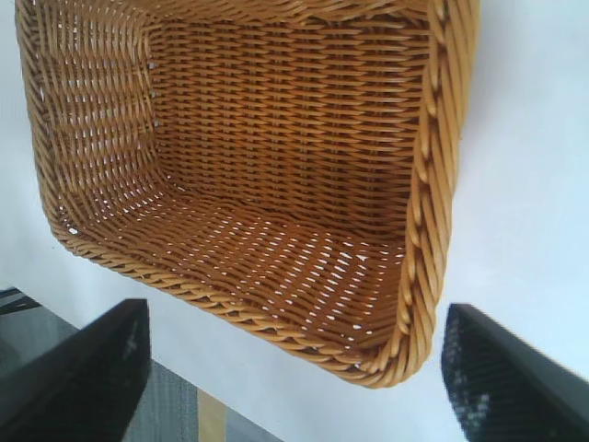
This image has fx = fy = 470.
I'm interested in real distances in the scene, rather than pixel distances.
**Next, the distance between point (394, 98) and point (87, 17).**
About 215 mm

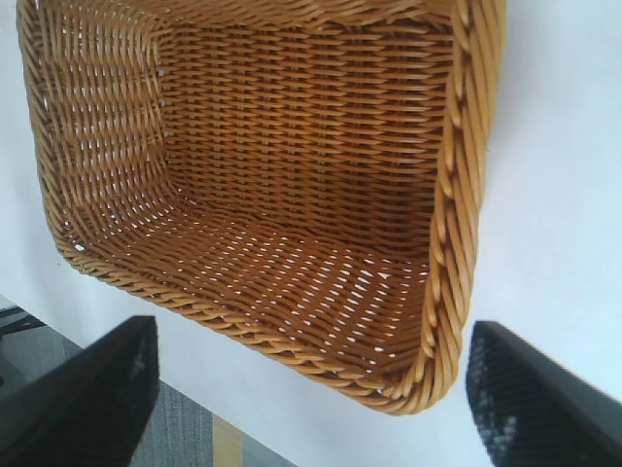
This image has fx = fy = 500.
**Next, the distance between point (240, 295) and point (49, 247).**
About 334 mm

